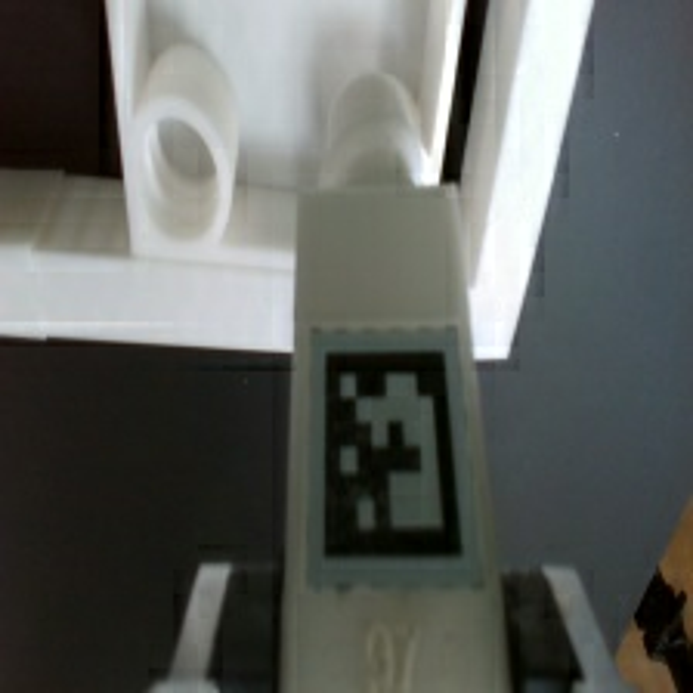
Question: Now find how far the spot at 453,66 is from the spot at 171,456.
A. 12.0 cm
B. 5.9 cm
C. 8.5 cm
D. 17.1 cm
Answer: D

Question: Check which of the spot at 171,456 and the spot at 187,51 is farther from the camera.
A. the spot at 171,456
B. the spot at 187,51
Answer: A

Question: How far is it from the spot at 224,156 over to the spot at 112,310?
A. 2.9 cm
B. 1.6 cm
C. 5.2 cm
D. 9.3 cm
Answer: C

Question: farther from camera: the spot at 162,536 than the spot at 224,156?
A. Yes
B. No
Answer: A

